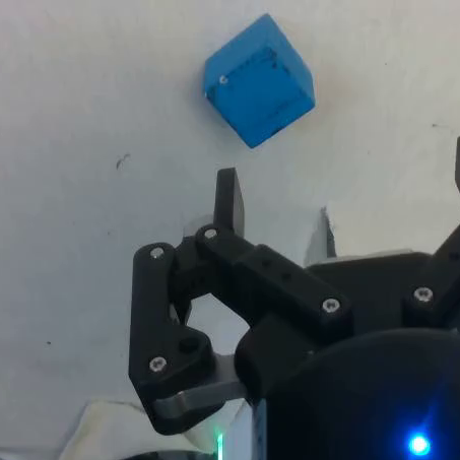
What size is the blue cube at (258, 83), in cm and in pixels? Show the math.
Real span ≈ 6.6 cm
Edge pixels: (227, 42), (289, 124)
Apparent span = √((289 - 227)² + (124 - 42)²) = 103 px
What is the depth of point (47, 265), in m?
0.51
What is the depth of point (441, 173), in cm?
46.3
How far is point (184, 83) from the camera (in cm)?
41.5
